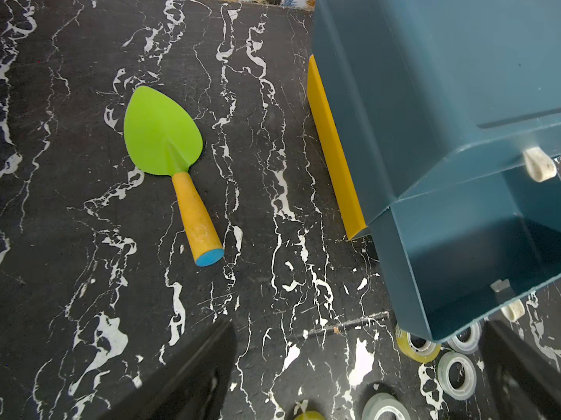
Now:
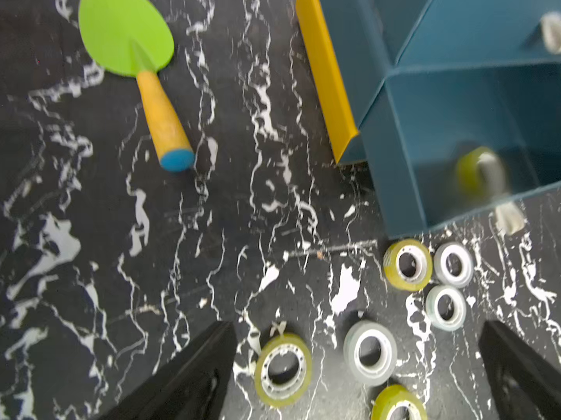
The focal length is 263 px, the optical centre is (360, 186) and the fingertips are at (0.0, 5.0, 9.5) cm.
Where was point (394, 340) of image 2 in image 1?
[409, 414]
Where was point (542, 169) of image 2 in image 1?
[541, 240]
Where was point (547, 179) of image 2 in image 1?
[548, 255]
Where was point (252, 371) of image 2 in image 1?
out of view
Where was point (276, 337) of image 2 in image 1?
[299, 415]
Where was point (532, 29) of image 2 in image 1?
[516, 157]
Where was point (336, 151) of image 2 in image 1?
[348, 231]
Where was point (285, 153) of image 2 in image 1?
[302, 233]
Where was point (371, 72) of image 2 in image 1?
[378, 193]
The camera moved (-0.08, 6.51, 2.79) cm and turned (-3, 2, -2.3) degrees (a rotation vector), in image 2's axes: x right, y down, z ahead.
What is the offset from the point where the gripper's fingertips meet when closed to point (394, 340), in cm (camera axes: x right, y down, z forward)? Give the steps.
Same point in image 1: (409, 414)
Lens distortion: small, but non-square pixels can throw off triangulation
Estimated depth ~ 24.2 cm
Right of the camera ~ 3.2 cm
Down from the camera ~ 13.3 cm
Offset = (right, down, depth) - fingertips = (3.2, 13.3, 24.2) - (0.0, 5.0, 9.5) = (3.2, 8.3, 14.7) cm
Between the fingers? no
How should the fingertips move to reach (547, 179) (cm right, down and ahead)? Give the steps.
Same point in image 1: (548, 255)
Lens distortion: small, but non-square pixels can throw off triangulation
Estimated depth ~ 25.9 cm
Right of the camera = (x - centre x) * depth / focal length = (547 - 360) * 25.9 / 263 = 18.4 cm
Down from the camera = (y - centre y) * depth / focal length = (179 - 186) * 25.9 / 263 = -0.7 cm
Offset = (right, down, depth) - fingertips = (18.4, -0.7, 25.9) - (0.0, 5.0, 9.5) = (18.4, -5.7, 16.4) cm
Between the fingers? no
